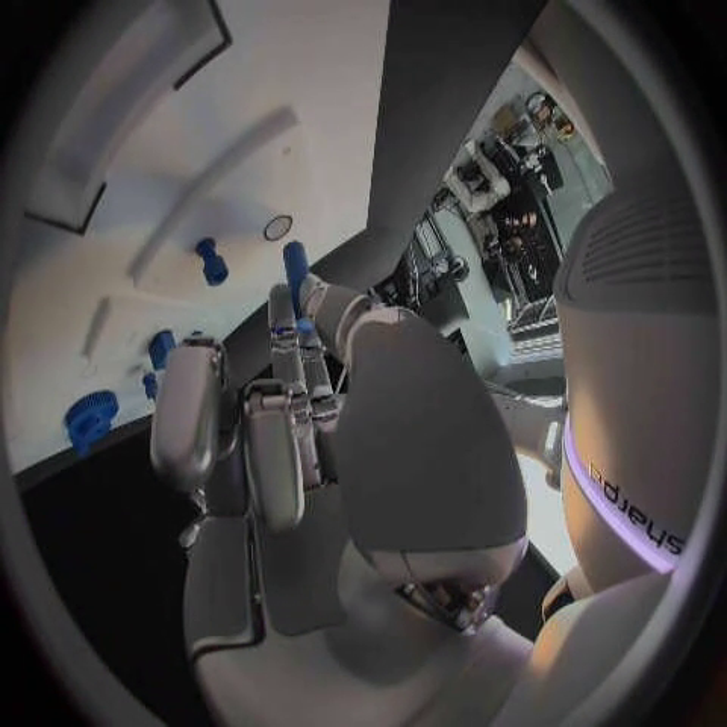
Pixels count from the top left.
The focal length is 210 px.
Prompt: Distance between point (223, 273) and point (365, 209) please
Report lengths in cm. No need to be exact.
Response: ~15 cm.

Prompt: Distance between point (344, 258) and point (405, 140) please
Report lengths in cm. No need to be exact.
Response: ~17 cm.

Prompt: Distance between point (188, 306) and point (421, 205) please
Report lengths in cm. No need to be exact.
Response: ~31 cm.

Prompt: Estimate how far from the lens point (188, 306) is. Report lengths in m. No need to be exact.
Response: ~0.12 m.

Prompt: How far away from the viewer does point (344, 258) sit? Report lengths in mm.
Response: ~277 mm.

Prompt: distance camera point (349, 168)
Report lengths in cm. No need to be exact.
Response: ~12 cm.

